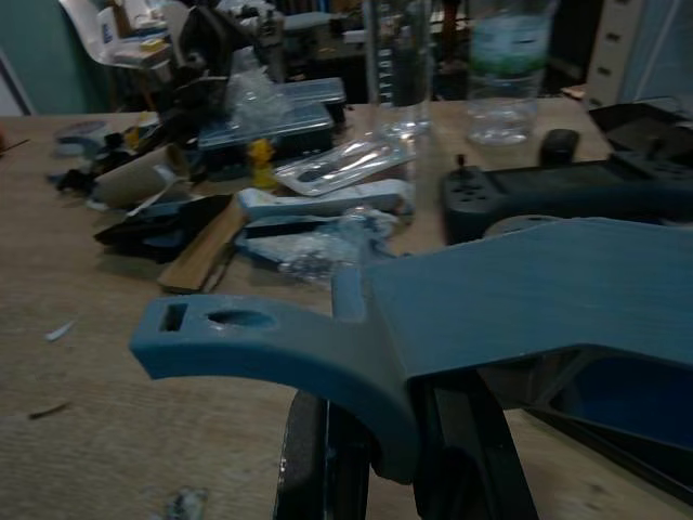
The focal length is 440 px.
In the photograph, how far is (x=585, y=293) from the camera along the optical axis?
0.070 metres

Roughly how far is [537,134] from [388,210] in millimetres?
217

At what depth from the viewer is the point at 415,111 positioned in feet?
1.590

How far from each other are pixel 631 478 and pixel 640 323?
17.5 centimetres

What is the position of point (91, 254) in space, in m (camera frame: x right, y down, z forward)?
(-0.241, -0.001, 0.417)

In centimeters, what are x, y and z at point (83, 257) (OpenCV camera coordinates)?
(-24.6, 0.2, 41.2)

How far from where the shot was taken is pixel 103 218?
0.478 meters

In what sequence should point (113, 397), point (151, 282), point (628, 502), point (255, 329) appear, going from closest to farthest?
point (255, 329)
point (628, 502)
point (113, 397)
point (151, 282)

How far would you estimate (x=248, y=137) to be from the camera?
472mm

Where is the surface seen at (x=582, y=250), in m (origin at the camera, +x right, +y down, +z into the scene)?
(0.040, -0.001, 0.076)

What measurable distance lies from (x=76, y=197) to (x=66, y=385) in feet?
1.104

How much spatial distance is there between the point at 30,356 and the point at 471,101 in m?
0.452

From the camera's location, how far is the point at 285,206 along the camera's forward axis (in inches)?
14.64

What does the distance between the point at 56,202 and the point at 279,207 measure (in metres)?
0.327

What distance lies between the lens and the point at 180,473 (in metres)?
0.214

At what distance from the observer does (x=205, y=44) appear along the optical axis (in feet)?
1.626

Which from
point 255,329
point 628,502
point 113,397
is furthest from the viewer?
point 113,397

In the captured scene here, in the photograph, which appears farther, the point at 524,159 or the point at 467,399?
the point at 524,159

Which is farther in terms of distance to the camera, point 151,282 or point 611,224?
point 151,282

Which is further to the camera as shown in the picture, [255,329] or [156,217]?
[156,217]

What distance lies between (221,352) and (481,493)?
0.135 ft

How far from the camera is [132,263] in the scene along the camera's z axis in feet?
1.282

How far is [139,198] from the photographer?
419mm
